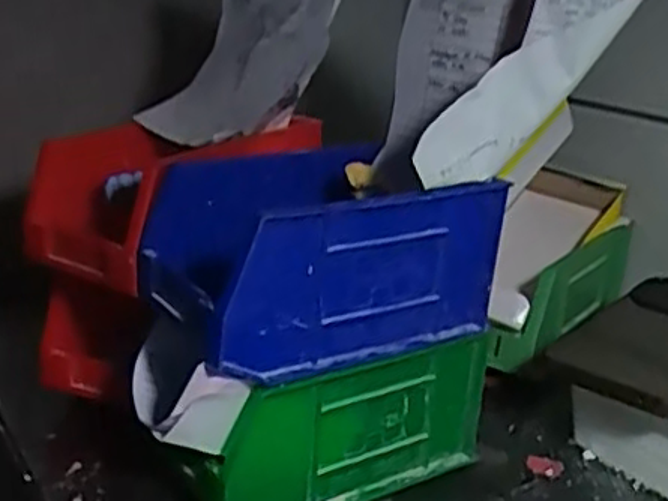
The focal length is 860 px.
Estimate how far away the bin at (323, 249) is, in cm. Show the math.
Edges: (139, 284), (498, 244)
Actual span ≈ 19.1 cm
Apparent span = √((498 − 139)² + (284 − 244)²) = 361 px
Distance from the camera = focal length × actual span / apparent span = 860 × 19.1 / 361 = 45.5 cm
